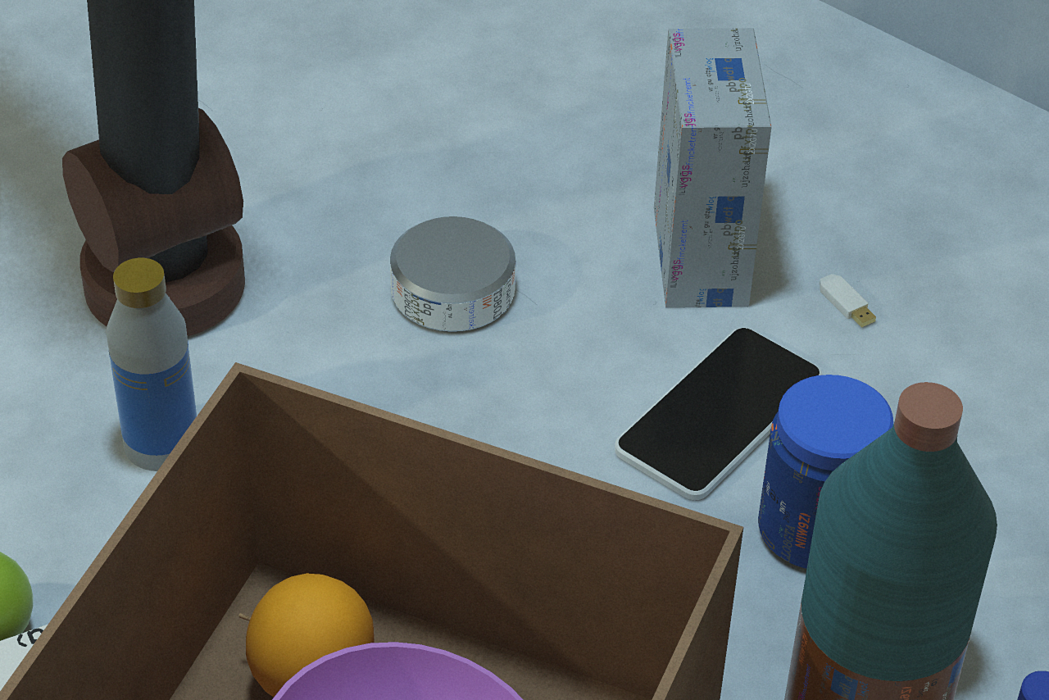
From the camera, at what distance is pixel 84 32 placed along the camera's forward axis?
1.756 metres

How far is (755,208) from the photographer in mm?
1492

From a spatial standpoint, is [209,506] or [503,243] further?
[503,243]

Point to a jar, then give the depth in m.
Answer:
(811,452), 1.323 m

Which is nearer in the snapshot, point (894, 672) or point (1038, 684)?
point (894, 672)

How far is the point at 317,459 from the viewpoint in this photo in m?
1.294

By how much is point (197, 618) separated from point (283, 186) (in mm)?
419

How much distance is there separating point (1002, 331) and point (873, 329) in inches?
3.47

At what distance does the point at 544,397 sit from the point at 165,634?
0.329 m

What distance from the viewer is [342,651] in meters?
1.197

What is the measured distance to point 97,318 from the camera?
1.530 meters

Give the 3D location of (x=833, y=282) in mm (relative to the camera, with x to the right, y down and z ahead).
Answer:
(213, -46, 1565)

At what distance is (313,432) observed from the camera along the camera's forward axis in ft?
4.195

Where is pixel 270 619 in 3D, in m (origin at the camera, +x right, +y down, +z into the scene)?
(-0.142, 0.150, 1.271)

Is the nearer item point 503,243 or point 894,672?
point 894,672

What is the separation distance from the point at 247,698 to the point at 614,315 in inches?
15.44

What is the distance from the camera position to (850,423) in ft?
4.384

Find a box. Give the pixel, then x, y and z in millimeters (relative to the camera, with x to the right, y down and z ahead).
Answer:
(710, 166), at (120, -118, 1465)

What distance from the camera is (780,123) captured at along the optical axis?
1696 mm
